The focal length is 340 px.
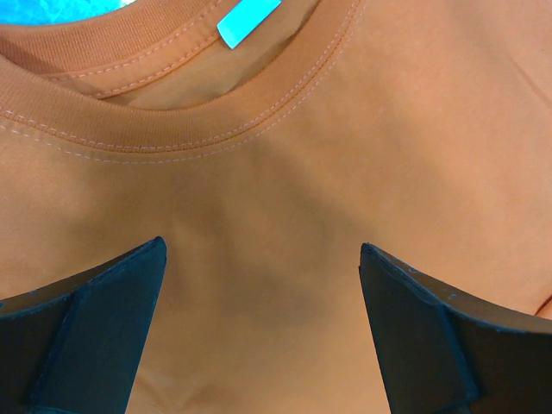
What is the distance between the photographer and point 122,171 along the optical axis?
14.7cm

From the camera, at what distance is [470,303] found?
0.270ft

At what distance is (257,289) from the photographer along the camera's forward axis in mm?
189

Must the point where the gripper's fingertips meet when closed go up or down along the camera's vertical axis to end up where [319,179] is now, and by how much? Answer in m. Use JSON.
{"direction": "up", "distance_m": 0.033}

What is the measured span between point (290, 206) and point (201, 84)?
74 millimetres

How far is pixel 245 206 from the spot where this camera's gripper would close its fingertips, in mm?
30

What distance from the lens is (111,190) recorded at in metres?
0.15

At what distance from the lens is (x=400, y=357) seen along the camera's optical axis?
100mm

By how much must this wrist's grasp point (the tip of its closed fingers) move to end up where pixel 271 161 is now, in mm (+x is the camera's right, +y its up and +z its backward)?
(4, 41, -18)

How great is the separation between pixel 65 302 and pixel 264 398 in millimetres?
178

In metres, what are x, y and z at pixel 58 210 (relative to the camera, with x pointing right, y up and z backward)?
(-0.093, 0.000, -0.144)

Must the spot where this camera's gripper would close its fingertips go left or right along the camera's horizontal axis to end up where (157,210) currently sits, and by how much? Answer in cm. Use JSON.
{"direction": "left", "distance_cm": 4.9}

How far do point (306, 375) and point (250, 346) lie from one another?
0.169ft

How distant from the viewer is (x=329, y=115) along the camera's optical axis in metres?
0.17

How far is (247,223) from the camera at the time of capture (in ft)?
0.57

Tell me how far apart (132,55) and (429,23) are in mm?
144

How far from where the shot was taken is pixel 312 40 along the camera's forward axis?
0.15 metres

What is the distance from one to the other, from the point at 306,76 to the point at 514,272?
22.7 centimetres

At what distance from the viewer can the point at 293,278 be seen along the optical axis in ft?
0.64

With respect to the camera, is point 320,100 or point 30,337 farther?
point 320,100

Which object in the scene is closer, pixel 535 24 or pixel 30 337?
pixel 30 337

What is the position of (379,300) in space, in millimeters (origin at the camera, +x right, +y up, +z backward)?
(37, -32, -120)

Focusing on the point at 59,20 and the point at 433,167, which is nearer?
the point at 59,20

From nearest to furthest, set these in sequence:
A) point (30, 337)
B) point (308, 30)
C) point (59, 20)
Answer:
point (30, 337) → point (59, 20) → point (308, 30)

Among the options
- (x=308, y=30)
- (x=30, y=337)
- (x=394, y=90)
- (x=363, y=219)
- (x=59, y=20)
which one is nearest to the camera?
(x=30, y=337)

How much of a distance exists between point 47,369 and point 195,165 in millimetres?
101

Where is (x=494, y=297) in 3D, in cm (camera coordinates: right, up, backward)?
(17.2, -6.9, -26.0)
